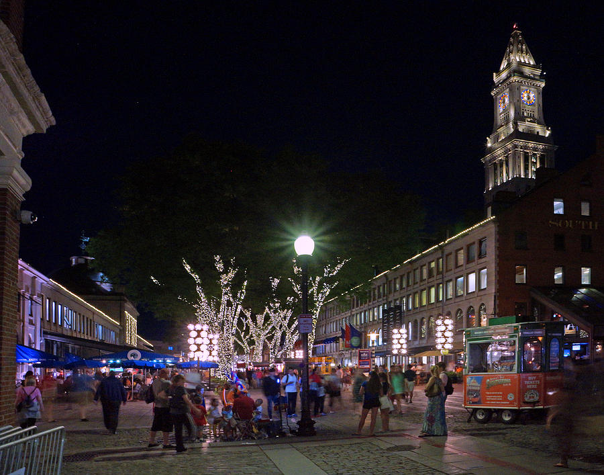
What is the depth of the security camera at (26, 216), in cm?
1092.2
